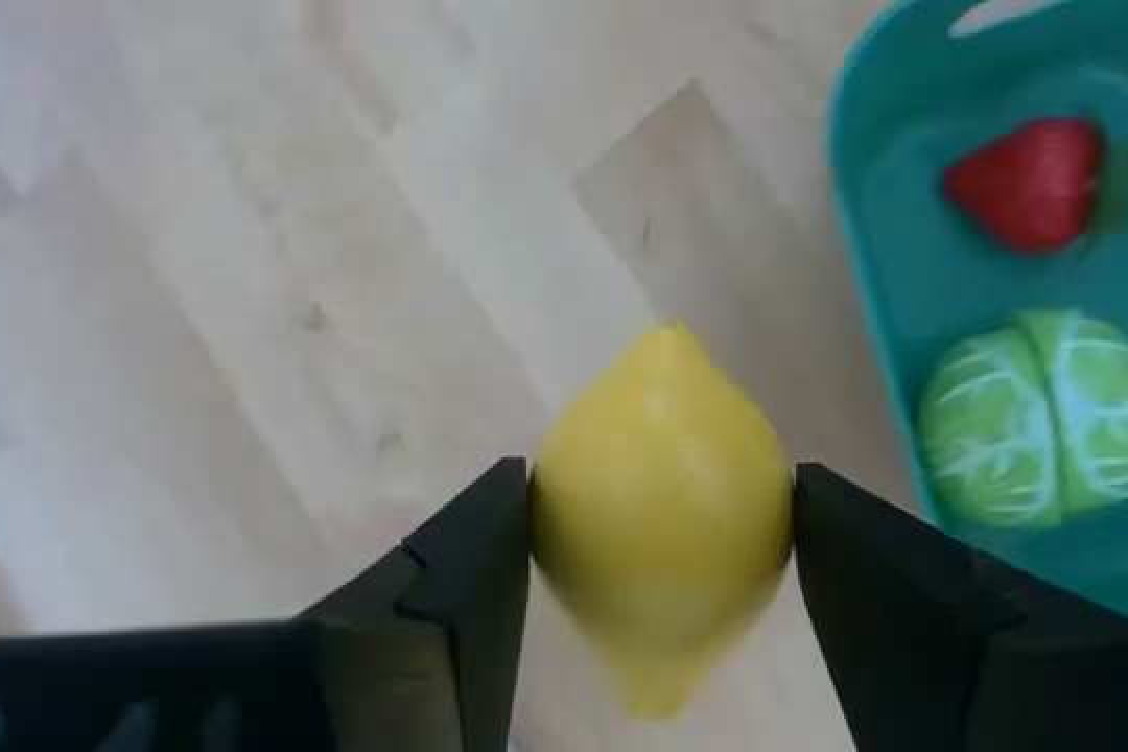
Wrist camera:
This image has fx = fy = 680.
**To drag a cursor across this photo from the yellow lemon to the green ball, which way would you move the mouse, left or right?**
right

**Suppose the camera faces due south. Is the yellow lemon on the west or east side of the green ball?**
east

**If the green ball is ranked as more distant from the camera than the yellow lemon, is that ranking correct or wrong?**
correct

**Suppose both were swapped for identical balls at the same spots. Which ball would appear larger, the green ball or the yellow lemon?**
the yellow lemon

